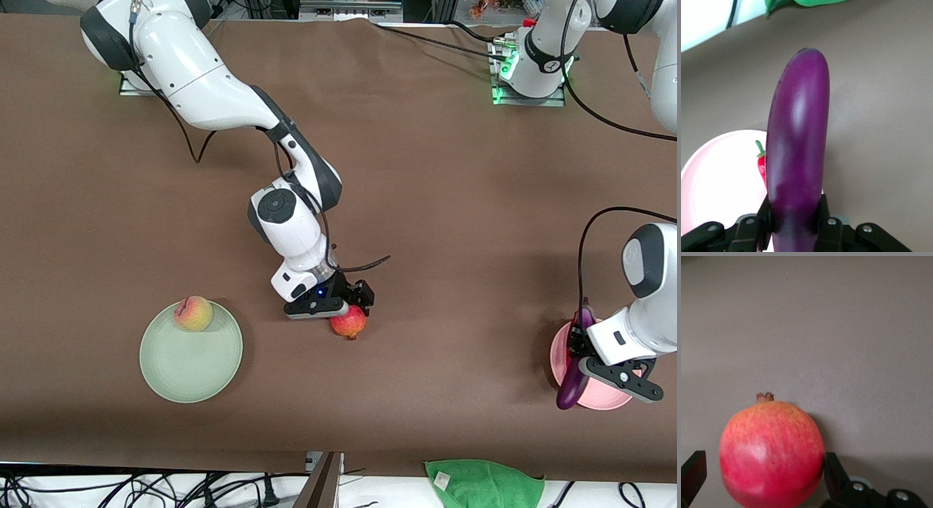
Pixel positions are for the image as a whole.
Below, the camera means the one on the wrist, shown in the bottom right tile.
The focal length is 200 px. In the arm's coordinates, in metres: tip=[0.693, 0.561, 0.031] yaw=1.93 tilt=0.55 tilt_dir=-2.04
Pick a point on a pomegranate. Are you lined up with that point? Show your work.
Pomegranate: pixel (771, 452)
Going straight down, the gripper lands at: (767, 456)
Error right in the image ≈ 0.021 m
Error up in the image ≈ 0.005 m
Image right, in the arm's axes = (cos(yaw), sin(yaw)) = (cos(1.93), sin(1.93)) = (-0.352, 0.936)
Image up, in the arm's axes = (-sin(yaw), cos(yaw)) = (-0.936, -0.352)
Move = error right · image right + error up · image up = 0.021 · (-0.352, 0.936) + 0.005 · (-0.936, -0.352) = (-0.012, 0.018) m
New position = tip + move = (0.693, 0.561) + (-0.012, 0.018) = (0.681, 0.579) m
Length of the move = √((-0.012)² + 0.018²) = 0.022 m
Lined up (within 0.02 m)? 0.022 ≥ 0.02, so no
